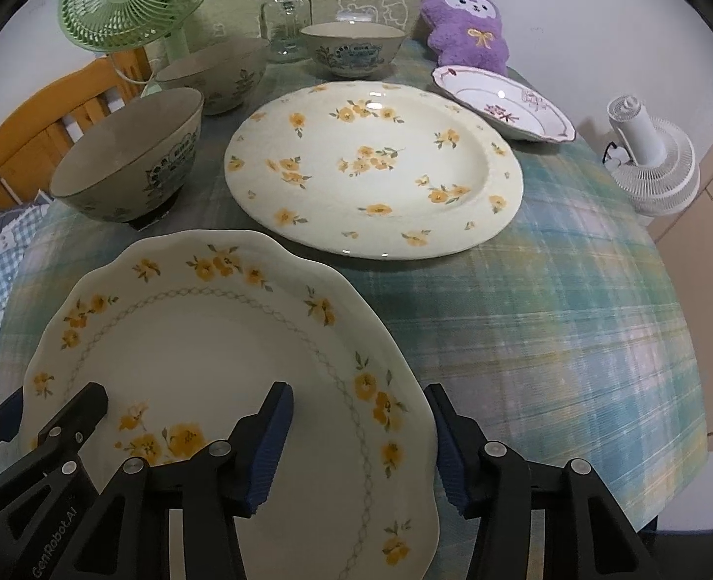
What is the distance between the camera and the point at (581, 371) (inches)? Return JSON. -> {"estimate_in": 5.7}
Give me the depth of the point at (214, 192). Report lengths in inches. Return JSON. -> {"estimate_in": 8.0}
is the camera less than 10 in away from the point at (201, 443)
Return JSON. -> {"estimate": true}
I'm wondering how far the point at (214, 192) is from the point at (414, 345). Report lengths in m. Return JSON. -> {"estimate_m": 0.178}
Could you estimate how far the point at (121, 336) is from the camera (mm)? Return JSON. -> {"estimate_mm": 122}
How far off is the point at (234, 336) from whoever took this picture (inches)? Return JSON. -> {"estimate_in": 5.1}
